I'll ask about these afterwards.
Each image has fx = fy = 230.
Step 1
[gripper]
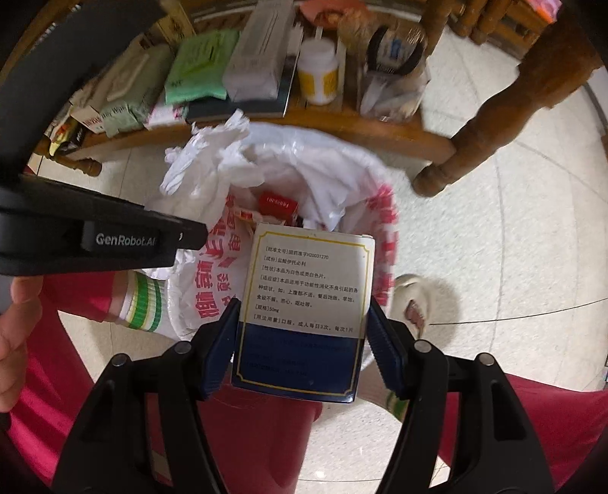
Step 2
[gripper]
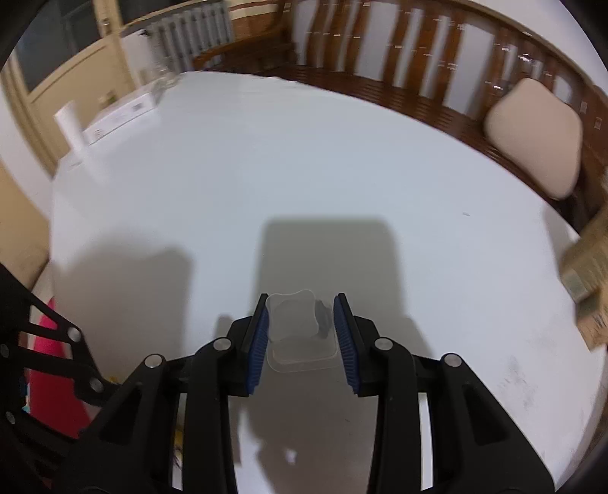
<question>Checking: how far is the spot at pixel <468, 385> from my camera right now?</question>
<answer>~4.6 centimetres</answer>
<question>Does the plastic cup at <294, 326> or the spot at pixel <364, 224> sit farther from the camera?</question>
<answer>The spot at pixel <364, 224></answer>
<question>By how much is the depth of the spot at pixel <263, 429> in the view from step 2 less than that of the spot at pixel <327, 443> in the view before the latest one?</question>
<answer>28.8 centimetres</answer>
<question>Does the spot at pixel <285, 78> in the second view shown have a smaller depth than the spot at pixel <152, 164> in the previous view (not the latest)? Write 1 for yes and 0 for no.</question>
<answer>0</answer>
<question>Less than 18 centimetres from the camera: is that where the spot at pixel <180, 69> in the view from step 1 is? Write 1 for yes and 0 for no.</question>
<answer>0</answer>
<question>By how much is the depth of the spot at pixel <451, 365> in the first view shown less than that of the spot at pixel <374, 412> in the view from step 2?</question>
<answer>3.7 centimetres</answer>
